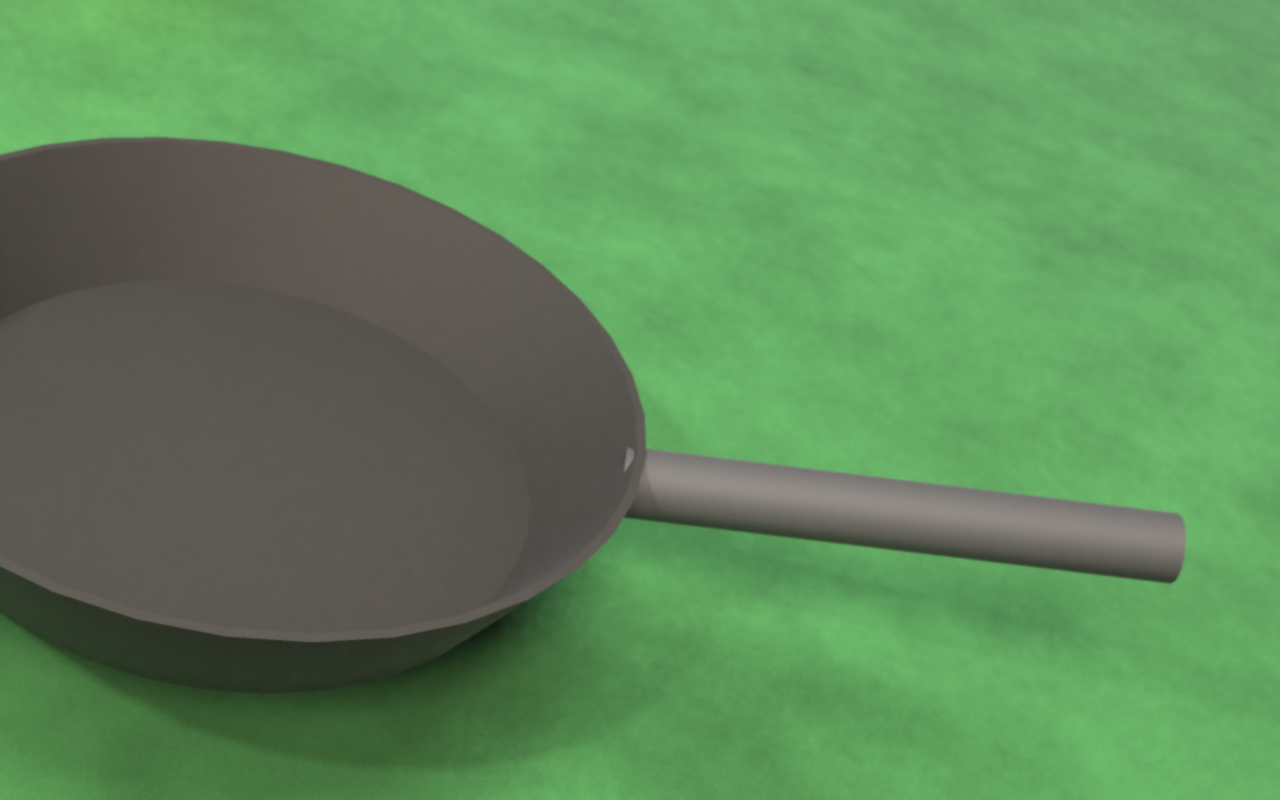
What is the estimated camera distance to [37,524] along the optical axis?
47.8 cm

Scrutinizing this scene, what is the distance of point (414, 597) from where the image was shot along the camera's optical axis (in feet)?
1.638

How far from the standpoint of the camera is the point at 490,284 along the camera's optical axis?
593 mm

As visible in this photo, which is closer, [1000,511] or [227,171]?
[1000,511]

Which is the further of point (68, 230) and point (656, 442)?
point (656, 442)

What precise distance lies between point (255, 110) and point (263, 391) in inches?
7.75

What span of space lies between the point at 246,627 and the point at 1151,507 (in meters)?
0.367

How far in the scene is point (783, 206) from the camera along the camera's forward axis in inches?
30.71

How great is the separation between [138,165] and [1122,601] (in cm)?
37.7

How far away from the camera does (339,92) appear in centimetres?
74.2

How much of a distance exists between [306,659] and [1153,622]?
32.0 cm

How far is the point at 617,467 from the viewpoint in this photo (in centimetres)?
52.1

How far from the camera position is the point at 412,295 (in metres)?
0.601

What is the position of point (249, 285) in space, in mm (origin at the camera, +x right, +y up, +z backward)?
(-138, 40, -600)

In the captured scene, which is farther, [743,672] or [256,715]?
[743,672]

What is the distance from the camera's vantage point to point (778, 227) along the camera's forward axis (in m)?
0.762

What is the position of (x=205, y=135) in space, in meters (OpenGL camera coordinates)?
(-0.174, 0.106, -0.680)
